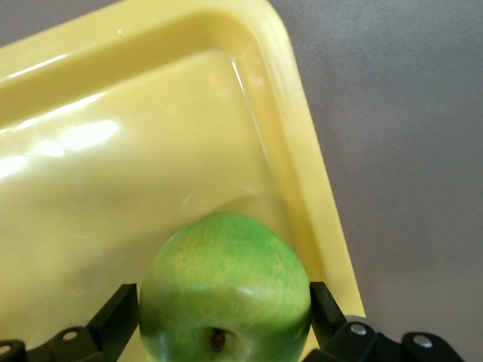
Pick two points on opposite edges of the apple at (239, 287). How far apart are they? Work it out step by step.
Actual size ≈ 7.4 cm
Endpoints: (140, 287), (309, 287)
Size in pixels = 309 - 140 = 169 px
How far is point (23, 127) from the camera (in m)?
0.155
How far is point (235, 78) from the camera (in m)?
0.149
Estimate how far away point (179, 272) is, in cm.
11.8
